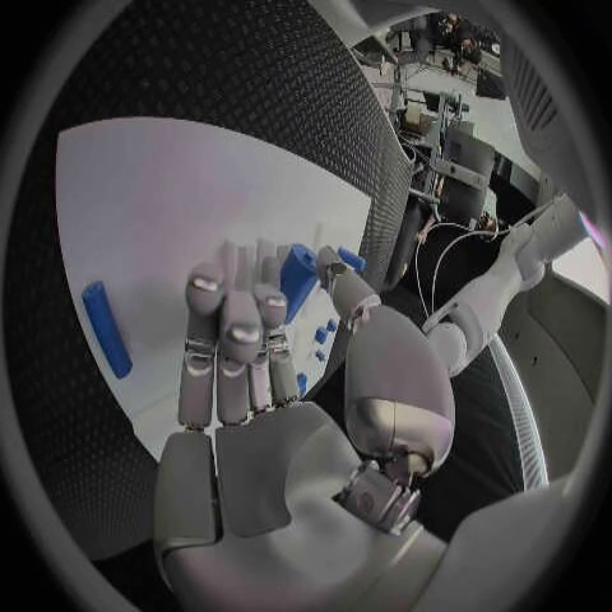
Comparing how far pixel (177, 323) and the chunky blue block located at (296, 276) are from the camera, the farther is the chunky blue block located at (296, 276).
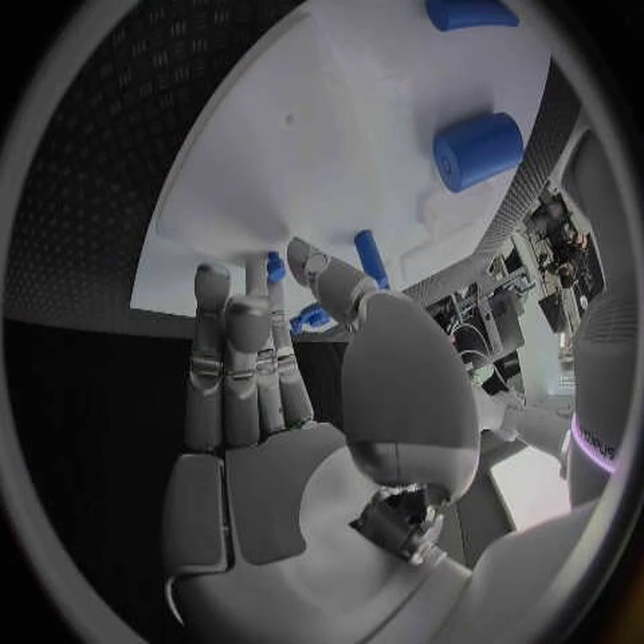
Comparing how far pixel (209, 203) and pixel (434, 213) are from the camera, the farther is pixel (434, 213).
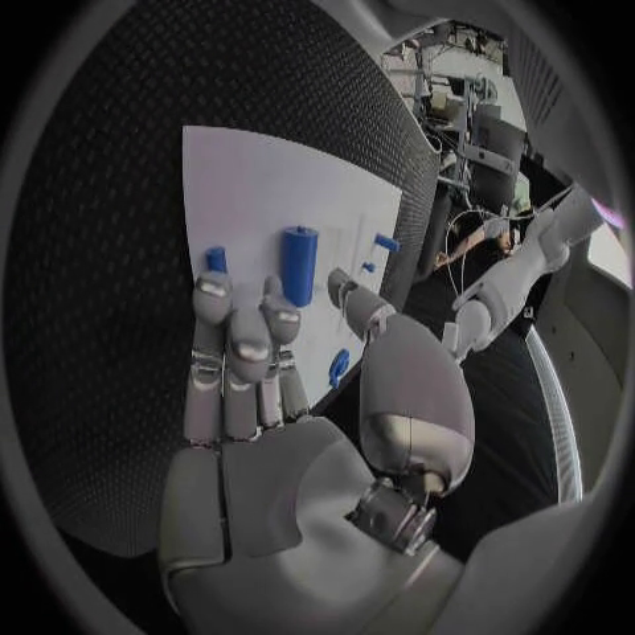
Comparing how far the blue cylinder located at (299, 262) and pixel (209, 225) are from the camera, the farther is the blue cylinder located at (299, 262).
